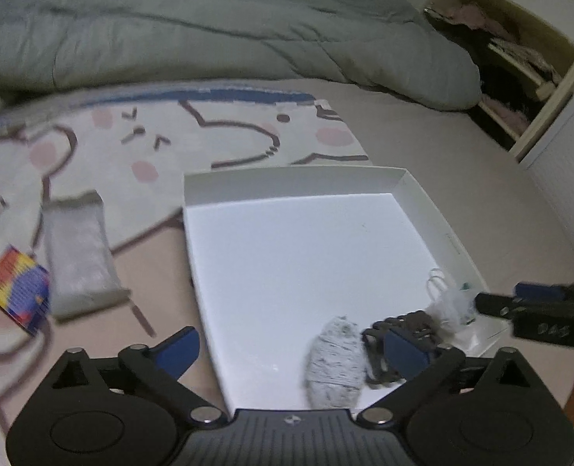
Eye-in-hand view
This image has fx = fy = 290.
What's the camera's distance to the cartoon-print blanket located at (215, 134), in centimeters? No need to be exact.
I'd estimate 41 cm.

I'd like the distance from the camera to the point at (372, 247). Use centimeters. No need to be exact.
Approximately 36 cm.

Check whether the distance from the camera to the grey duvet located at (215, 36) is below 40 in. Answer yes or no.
Yes

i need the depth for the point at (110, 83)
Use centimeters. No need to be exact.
Roughly 47 cm.

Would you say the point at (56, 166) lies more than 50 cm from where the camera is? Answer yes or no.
No

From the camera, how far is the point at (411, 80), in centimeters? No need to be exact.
78 cm or so.

